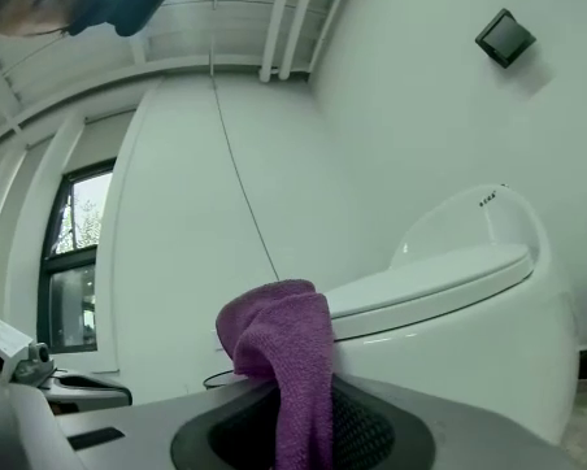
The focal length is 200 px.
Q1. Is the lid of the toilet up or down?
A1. The toilet lid is down.

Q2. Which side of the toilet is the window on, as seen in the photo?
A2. The window is to the left of the toilet.

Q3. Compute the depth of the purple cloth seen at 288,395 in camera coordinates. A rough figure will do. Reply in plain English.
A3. From the lens, the purple cloth seen at 288,395 is about 7 centimeters away.

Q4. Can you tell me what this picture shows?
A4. A purple cloth is held by a gripper in front of a white toilet, in a pale-walled room with a dark-framed window on the left.

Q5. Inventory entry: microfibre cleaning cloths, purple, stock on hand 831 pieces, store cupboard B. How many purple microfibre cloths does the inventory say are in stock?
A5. The inventory lists 831 pieces in stock.

